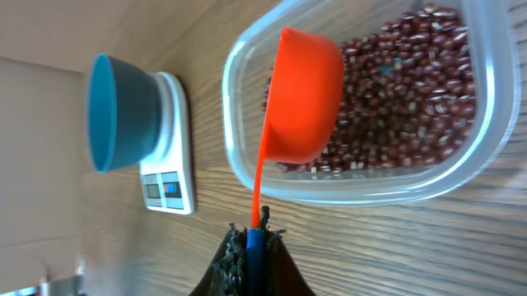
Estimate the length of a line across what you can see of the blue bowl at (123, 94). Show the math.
True size ~ 13.8 cm
Opposite edges: (123, 62), (123, 166)
Size in the image = 166 - 62 = 104 px
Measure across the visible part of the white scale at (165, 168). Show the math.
True size ~ 21.1 cm
Opposite edges: (159, 72), (168, 212)
Size in the image = sqrt((168 - 159)**2 + (212 - 72)**2) = 140 px
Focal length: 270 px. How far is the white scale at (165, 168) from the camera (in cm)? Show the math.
Depth = focal length * true size / size in the image = 270 * 21.1 / 140 = 40.7 cm
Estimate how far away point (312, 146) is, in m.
0.119
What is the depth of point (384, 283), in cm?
18.9
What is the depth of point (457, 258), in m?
0.158
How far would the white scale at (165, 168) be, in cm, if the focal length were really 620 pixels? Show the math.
Depth = focal length * true size / size in the image = 620 * 21.1 / 140 = 93.4 cm
